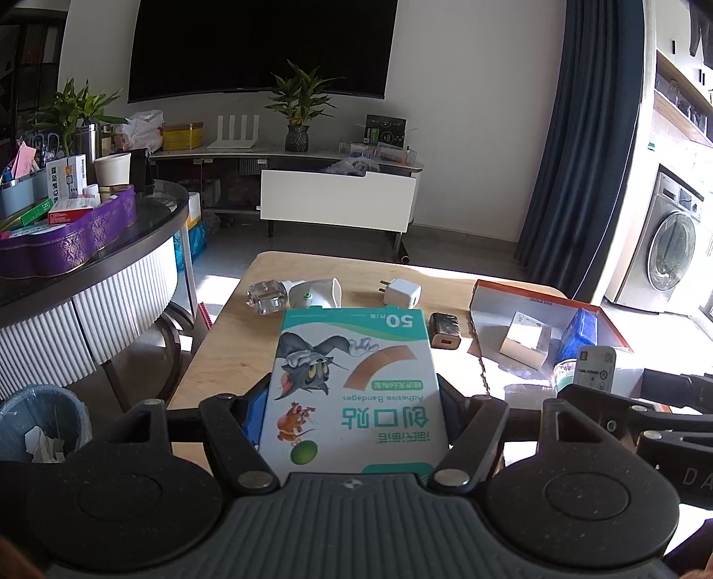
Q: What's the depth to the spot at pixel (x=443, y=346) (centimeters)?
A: 33.5 centimeters
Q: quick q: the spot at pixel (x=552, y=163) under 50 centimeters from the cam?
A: nope
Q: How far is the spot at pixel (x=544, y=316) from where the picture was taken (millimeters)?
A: 380 millimeters
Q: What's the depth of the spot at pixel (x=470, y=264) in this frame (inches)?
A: 54.1 inches
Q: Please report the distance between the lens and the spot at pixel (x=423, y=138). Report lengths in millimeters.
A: 1275 millimeters
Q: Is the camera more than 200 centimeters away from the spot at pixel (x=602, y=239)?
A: nope
